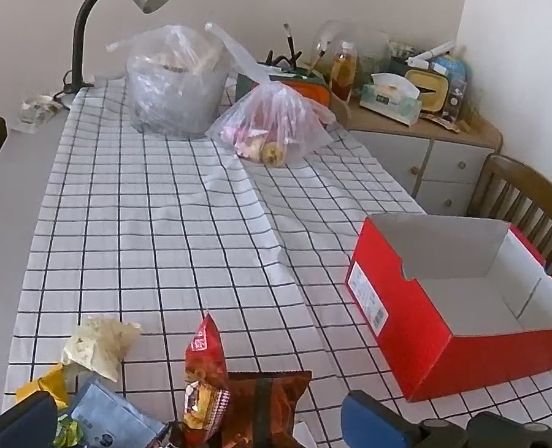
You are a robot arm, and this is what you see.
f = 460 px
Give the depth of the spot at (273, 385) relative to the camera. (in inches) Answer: 15.2 inches
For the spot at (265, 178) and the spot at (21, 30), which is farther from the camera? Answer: the spot at (21, 30)
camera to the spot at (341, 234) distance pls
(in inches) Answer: 28.8 inches
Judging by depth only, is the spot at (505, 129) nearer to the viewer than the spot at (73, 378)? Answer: nope
